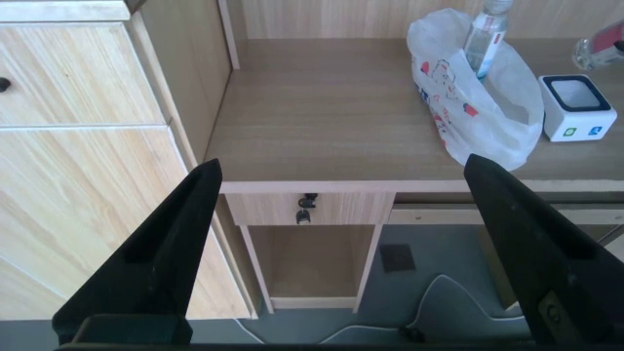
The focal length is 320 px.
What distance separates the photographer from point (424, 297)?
40.60 inches

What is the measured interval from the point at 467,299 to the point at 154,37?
1102 mm

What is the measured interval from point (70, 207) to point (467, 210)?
678 mm

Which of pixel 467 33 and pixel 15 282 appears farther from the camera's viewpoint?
pixel 15 282

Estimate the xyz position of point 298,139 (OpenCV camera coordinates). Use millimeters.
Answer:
(-16, -70, 544)

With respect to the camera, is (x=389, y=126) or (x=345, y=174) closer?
(x=345, y=174)

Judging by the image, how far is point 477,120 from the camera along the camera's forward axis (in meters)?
0.449

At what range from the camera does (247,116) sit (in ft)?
1.912

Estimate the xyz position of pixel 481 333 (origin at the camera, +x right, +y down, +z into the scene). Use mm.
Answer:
(529, 466, 970)

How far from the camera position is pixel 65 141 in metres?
0.427

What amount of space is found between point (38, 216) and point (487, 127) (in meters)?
0.746

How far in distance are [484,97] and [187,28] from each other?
427 mm

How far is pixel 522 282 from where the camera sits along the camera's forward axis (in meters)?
0.092

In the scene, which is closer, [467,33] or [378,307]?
[467,33]

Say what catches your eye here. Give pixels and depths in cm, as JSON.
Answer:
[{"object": "bag", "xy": [479, 94], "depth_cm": 44.9}]

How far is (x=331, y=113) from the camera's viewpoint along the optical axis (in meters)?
0.586

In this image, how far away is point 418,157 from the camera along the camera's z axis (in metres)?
0.514

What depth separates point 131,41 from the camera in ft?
1.072
